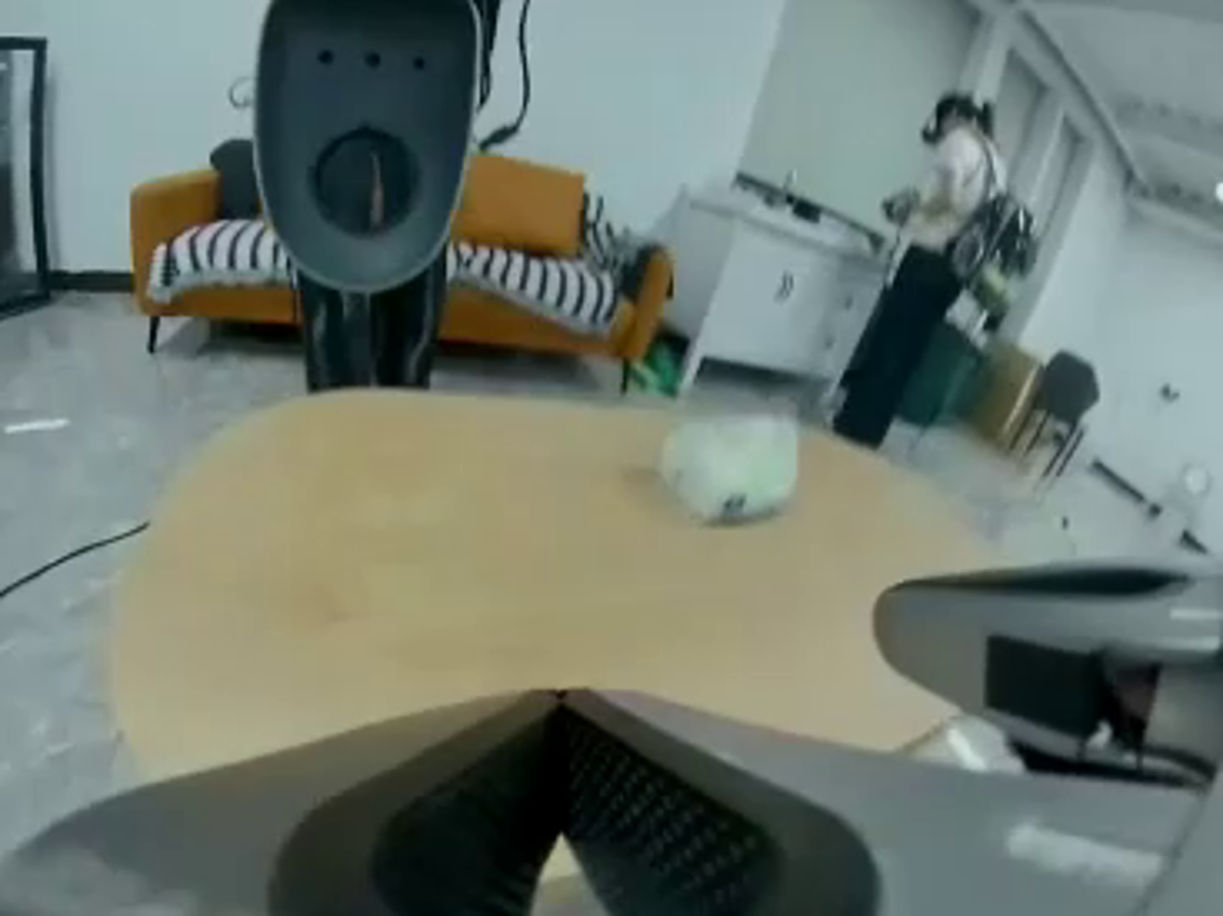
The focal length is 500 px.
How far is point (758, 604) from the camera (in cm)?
42.1
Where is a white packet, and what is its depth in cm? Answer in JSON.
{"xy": [731, 464], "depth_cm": 49.7}
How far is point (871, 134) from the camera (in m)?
2.291
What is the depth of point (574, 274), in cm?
163.7
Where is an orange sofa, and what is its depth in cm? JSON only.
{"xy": [551, 224], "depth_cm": 187.2}
